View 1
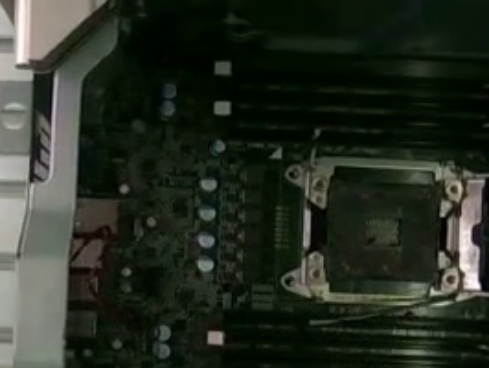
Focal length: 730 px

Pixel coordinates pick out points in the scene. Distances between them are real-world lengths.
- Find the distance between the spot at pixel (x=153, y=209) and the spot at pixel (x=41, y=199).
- About 14.0 cm apart.
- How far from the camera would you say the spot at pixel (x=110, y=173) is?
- It's about 37.4 cm away.
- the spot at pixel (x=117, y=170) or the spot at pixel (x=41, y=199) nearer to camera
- The spot at pixel (x=41, y=199), I think.
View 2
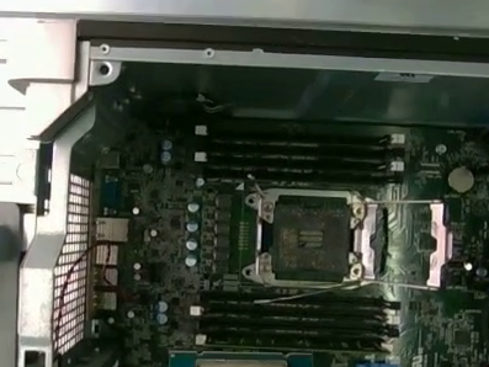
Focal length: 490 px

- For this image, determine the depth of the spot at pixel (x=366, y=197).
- Maybe 38.4 cm.
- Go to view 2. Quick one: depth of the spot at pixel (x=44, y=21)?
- 23.1 cm.
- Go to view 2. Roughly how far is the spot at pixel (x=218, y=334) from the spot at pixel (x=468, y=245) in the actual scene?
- My estimate is 20.6 cm.
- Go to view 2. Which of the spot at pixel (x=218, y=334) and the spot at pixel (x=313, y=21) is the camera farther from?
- The spot at pixel (x=313, y=21) is the farther one.
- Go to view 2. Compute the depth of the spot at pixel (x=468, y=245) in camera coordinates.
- The depth is 38.9 cm.
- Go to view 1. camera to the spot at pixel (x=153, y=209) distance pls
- Around 37.6 cm.
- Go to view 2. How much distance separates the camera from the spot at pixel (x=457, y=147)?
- Looks like 39.5 cm.
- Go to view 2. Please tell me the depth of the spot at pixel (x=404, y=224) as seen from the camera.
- The camera is 38.6 cm from the spot at pixel (x=404, y=224).
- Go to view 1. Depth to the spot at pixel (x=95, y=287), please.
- The depth is 35.7 cm.
